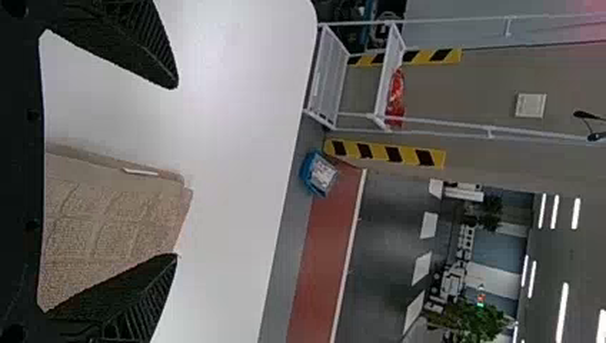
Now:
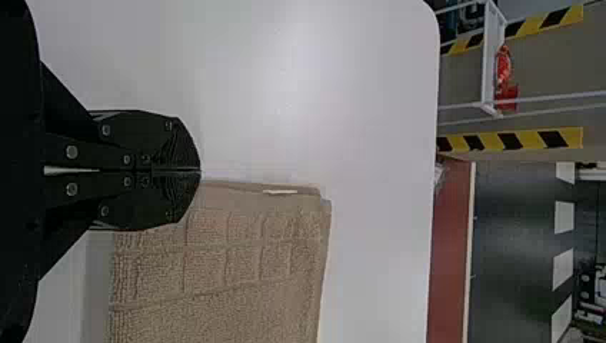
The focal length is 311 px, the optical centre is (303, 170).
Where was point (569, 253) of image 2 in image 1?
[428, 256]
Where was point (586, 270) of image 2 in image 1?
[438, 270]
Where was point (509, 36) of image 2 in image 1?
[406, 61]
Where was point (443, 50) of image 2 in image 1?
[351, 60]
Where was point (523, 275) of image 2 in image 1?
[391, 272]
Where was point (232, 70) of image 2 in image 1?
out of view
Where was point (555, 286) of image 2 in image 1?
[414, 282]
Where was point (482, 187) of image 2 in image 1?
[369, 193]
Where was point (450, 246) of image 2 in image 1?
[333, 243]
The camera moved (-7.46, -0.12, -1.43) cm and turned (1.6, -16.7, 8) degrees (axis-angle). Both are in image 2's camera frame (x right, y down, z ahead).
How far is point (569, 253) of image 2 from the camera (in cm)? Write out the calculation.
In image 1: (428, 256)
Lens distortion: small
Without the rotation = (428, 256) rotated by (-1.6, 16.7, -8) degrees = (568, 254)
Parallax in x = 568 − 569 = -1 px, too small to triangulate
Estimated depth ≈ 600.7 cm
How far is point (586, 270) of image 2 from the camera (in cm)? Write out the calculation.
In image 1: (438, 270)
Lens distortion: small
Without the rotation = (438, 270) rotated by (-1.6, 16.7, -8) degrees = (585, 270)
Parallax in x = 585 − 586 = -1 px, too small to triangulate
Estimated depth ≈ 726.1 cm
